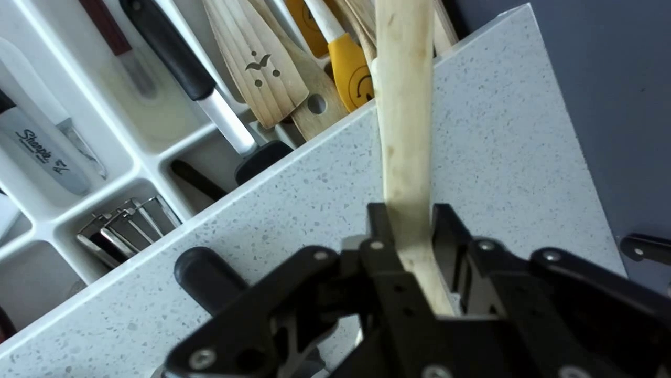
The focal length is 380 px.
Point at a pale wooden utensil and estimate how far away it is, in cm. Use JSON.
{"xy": [404, 83], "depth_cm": 14.6}
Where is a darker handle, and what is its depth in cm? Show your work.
Position in the image: (159, 33)
Endpoints: (156, 54), (180, 35)
Apparent span = √((180 − 156)² + (54 − 35)²) = 31 px
Physical span ≈ 2.8 cm
Distance = focal length × physical span ÷ apparent span = 380 × 2.8 ÷ 31 = 34.3 cm
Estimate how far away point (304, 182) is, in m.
0.280
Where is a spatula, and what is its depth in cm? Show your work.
Position in the image: (264, 72)
Endpoints: (229, 68), (279, 41)
Apparent span = √((279 − 229)² + (68 − 41)²) = 57 px
Physical span ≈ 5.4 cm
Distance = focal length × physical span ÷ apparent span = 380 × 5.4 ÷ 57 = 36.0 cm
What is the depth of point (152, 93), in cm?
36.6
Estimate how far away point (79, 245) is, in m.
0.337
